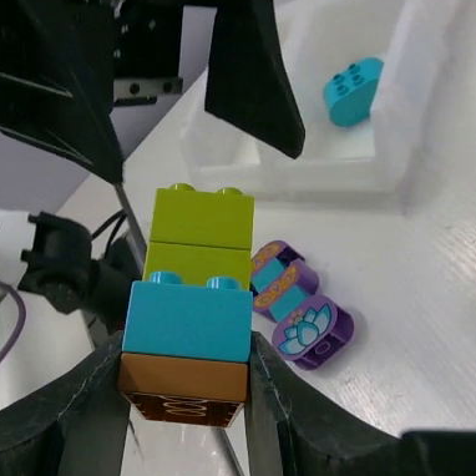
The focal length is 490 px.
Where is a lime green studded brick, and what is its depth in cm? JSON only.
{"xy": [191, 218], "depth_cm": 15.2}
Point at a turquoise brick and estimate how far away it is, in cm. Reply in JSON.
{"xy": [175, 319], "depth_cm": 12.7}
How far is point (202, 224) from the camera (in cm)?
15.1
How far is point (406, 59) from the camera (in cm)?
38.5
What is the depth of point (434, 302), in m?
0.36
